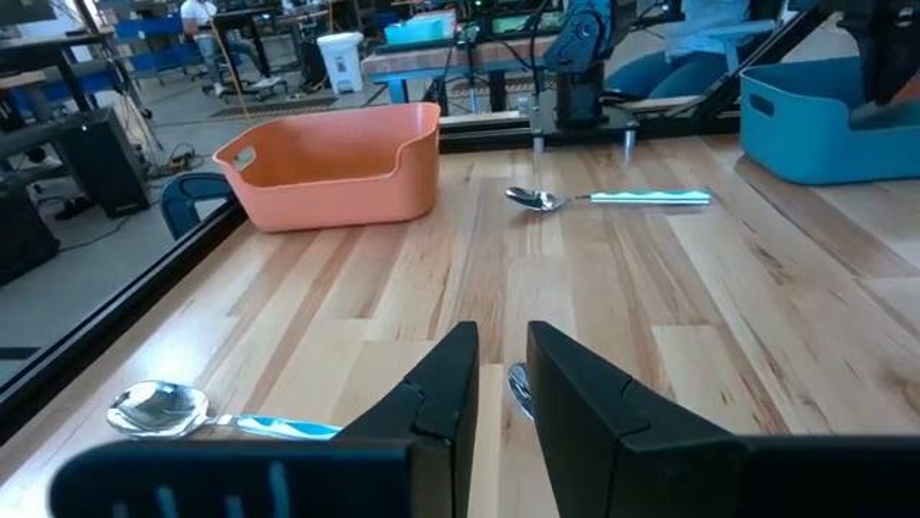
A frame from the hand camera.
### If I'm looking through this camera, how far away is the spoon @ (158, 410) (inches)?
The depth is 9.7 in.

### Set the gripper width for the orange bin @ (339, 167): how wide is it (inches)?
Looks like 7.3 in.

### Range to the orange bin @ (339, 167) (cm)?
About 53.3 cm.

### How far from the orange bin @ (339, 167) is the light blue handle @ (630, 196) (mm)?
317 mm or so.

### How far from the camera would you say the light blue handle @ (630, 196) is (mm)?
That's 415 mm.

